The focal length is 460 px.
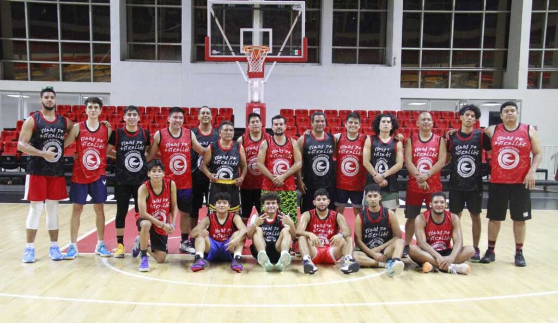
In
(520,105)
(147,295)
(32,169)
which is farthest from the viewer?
(520,105)

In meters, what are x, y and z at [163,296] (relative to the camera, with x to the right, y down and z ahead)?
(-1.05, 1.22, 4.14)

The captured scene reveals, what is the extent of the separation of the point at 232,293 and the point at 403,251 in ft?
7.91

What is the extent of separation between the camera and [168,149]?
5570 mm

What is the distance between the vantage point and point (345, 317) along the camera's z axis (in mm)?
3689

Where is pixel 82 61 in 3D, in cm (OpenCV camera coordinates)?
(-691, -349, 1609)

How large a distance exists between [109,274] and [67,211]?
4364 mm

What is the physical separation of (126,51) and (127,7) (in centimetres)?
160

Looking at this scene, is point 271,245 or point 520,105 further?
point 520,105

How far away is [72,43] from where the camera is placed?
16.1 meters

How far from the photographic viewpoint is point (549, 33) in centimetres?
1619

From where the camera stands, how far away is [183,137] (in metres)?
5.61

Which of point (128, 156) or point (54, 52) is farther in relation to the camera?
point (54, 52)

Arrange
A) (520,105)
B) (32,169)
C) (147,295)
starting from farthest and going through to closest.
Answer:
(520,105)
(32,169)
(147,295)

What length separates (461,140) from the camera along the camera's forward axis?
5.53 meters

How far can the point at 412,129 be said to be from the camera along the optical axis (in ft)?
42.0

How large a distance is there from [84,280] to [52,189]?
1.29 m

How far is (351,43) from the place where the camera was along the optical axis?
16.2 metres

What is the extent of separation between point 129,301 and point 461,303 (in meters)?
2.91

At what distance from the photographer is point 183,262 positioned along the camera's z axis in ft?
17.5

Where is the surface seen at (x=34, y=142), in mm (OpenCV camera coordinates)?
(-2792, -221, 5230)

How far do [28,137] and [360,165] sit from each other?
12.7 ft

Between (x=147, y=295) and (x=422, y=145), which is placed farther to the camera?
(x=422, y=145)
